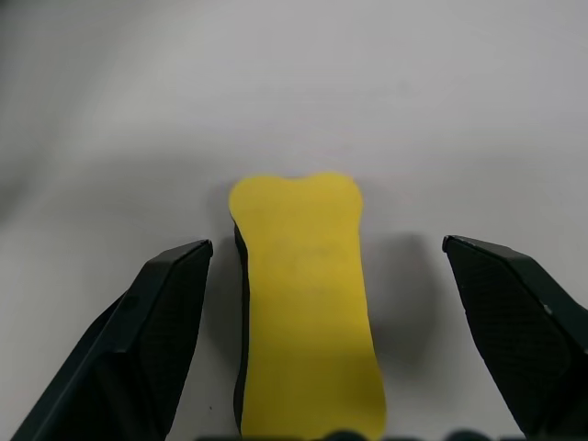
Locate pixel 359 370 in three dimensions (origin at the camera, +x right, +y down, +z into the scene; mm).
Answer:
(17, 37, 88)

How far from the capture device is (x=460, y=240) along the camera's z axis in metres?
0.09

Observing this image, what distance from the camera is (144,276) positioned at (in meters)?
0.07

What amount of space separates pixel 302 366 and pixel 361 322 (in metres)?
0.02

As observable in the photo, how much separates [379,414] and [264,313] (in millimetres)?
37

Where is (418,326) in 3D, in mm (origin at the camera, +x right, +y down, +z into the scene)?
(38, 32, 108)

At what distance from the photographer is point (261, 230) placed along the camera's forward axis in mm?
104

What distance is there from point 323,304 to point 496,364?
4.1cm

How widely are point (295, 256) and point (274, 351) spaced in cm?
2.5

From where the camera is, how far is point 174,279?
7.4 cm

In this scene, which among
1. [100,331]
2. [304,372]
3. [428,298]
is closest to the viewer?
[100,331]

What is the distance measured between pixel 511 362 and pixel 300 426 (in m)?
0.05

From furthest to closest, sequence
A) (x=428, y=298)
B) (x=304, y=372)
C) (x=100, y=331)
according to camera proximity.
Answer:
(x=428, y=298)
(x=304, y=372)
(x=100, y=331)

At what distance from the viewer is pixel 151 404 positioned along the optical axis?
63 millimetres

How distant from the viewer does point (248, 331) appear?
9.3cm

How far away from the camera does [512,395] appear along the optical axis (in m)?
0.07

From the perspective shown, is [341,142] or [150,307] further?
[341,142]

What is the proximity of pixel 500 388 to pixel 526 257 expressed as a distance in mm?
29

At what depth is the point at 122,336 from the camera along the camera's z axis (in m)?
0.06

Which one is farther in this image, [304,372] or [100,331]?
[304,372]

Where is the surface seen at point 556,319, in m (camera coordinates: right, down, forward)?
(0.045, 0.017, 0.061)

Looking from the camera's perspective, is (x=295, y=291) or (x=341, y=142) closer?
(x=295, y=291)

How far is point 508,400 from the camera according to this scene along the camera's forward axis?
0.07 metres
